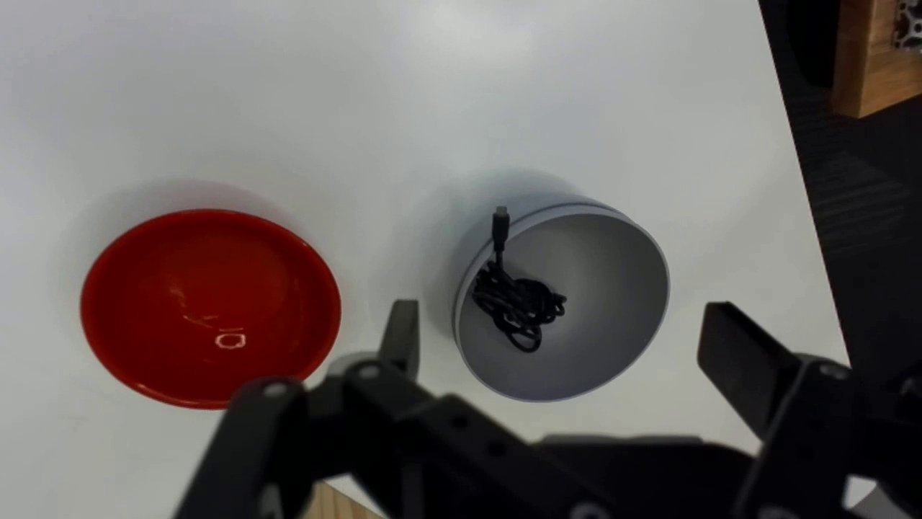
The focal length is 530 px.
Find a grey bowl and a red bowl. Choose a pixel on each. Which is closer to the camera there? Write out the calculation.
Grey bowl: pixel (612, 310), depth ≈ 46.0 cm
Red bowl: pixel (209, 310), depth ≈ 41.0 cm
Comparison: 41.0 < 46.0
Closer to the camera: red bowl
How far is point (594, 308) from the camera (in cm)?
47.1
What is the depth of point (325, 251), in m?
0.419
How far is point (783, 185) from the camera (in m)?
0.506
